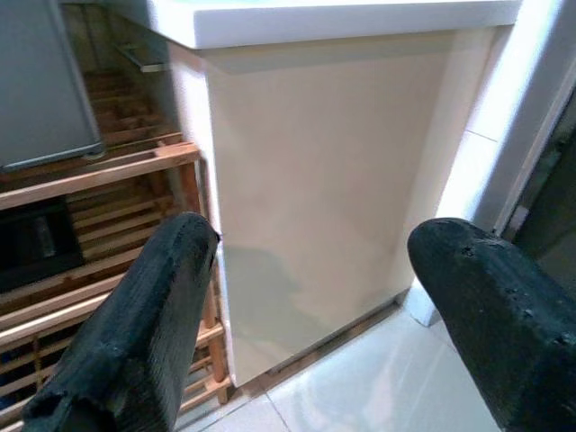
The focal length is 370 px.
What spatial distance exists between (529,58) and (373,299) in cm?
57.6

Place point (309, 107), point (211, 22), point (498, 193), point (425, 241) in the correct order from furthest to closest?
point (498, 193) → point (309, 107) → point (211, 22) → point (425, 241)

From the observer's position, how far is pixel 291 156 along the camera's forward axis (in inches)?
19.33

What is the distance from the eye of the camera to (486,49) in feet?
1.987

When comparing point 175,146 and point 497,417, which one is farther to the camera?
point 175,146

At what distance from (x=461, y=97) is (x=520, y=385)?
68.1 centimetres

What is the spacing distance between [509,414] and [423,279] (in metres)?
0.036

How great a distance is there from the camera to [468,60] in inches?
23.62

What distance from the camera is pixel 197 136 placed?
44.8 cm

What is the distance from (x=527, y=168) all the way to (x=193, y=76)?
0.704 m

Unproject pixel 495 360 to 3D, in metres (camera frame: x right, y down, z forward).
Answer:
(0.040, 0.029, 0.070)

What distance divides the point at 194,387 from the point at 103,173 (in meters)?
0.558

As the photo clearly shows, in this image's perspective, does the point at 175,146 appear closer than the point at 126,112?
Yes

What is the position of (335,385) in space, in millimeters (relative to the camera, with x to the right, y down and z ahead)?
(114, 416, 870)

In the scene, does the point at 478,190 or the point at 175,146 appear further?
the point at 478,190

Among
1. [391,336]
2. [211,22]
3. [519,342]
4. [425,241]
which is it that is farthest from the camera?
[391,336]

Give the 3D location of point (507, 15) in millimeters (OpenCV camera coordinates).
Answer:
(346, -309, 575)

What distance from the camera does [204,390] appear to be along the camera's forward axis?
0.801 metres

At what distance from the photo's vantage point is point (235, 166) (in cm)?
45.4

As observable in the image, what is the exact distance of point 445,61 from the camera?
573 millimetres

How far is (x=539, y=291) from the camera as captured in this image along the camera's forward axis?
6.4 centimetres

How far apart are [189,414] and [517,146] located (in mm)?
893

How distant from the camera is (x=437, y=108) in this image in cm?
63.1
